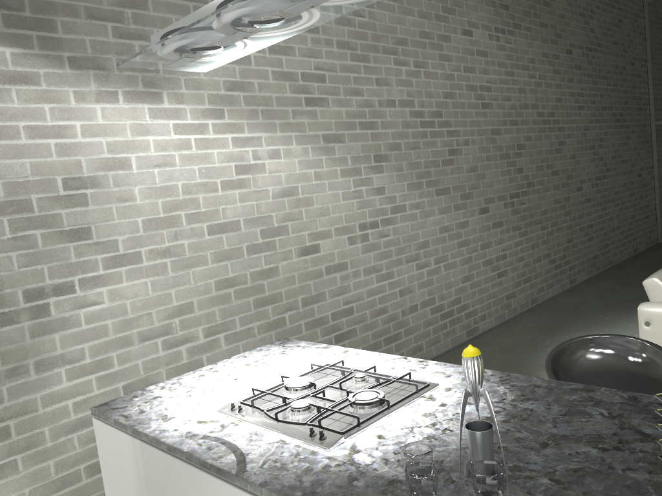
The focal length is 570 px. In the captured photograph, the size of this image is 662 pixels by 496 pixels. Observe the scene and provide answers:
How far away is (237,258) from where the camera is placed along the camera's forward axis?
12.0 feet

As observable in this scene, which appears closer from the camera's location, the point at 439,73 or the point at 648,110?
the point at 439,73

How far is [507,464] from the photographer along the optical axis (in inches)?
50.2

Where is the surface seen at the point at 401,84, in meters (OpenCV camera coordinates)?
(0.60, -1.38, 4.86)

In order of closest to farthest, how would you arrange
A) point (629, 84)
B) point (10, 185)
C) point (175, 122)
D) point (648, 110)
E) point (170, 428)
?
point (170, 428) < point (10, 185) < point (175, 122) < point (629, 84) < point (648, 110)

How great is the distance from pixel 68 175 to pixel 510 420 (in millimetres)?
2443

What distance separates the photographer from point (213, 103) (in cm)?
354

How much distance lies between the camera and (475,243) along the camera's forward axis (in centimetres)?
567

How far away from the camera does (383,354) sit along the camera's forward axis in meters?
2.18

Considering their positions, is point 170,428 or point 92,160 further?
point 92,160

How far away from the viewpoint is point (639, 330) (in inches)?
161

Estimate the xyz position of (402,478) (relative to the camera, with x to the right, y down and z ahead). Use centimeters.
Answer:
(16, 51, 127)

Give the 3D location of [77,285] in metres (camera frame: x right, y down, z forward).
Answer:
(-1.30, 0.19, 2.95)

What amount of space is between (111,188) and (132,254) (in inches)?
14.9

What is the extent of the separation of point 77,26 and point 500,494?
9.70ft

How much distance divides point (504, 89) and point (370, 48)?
7.12ft

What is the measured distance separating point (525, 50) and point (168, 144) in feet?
15.5

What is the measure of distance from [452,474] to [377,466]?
0.58 feet

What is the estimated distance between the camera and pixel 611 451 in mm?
1278

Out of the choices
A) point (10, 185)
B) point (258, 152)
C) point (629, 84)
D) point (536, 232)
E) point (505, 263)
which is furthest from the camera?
point (629, 84)

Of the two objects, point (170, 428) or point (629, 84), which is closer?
point (170, 428)

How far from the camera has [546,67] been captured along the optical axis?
683cm

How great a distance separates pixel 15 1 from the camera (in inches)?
108
